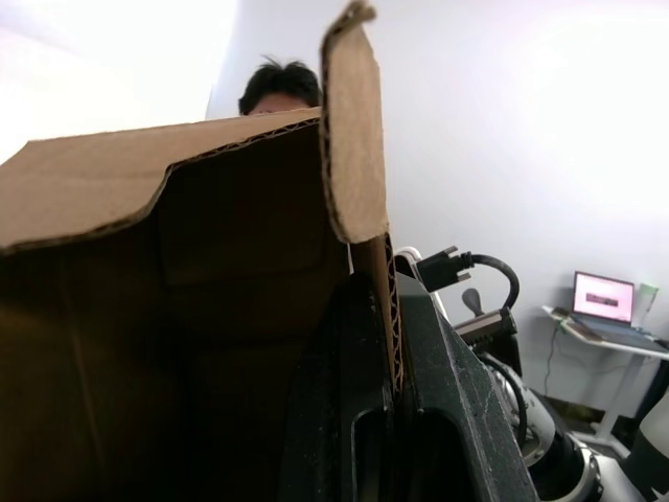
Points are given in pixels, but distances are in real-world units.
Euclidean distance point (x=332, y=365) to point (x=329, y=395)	0.6 centimeters
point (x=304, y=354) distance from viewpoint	7.1 centimeters
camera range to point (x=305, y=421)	6.1 centimeters
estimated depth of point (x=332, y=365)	6.7 centimeters
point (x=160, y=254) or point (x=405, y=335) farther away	point (x=160, y=254)
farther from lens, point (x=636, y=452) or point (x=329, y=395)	point (x=636, y=452)
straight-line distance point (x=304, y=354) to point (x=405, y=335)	1.7 centimeters
